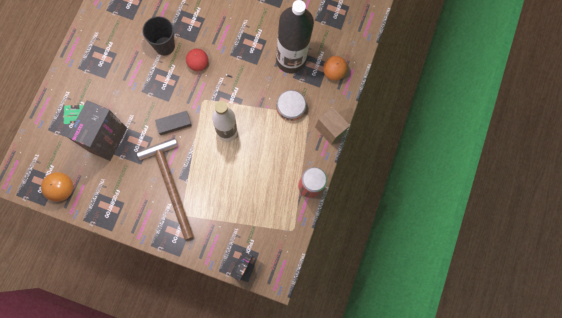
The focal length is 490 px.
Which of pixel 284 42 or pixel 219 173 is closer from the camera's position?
pixel 284 42

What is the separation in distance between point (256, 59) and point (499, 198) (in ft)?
4.132

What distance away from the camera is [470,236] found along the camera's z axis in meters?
2.038

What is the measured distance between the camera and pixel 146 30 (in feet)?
4.493

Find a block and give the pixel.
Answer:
(332, 126)

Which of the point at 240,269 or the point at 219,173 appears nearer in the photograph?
the point at 240,269

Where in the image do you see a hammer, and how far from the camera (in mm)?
(168,181), 1344 mm

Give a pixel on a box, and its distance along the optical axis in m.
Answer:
(97, 130), 1.216 m

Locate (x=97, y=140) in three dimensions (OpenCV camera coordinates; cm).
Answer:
(-46.0, -4.6, 123.5)

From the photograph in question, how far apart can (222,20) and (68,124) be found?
538mm

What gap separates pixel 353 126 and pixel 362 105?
0.105 meters

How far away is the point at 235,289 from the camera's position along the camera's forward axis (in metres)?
1.951

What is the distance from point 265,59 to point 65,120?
0.598 metres

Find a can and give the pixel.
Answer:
[291, 105]

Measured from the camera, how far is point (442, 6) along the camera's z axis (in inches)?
88.33

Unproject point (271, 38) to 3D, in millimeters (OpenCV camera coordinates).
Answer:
(-29, -360, 1472)

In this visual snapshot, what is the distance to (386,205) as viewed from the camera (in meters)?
1.899

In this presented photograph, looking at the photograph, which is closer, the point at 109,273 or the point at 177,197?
the point at 177,197

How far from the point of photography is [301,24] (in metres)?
1.197

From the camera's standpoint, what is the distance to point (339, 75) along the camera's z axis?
55.28 inches

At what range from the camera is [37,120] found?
138.9 cm
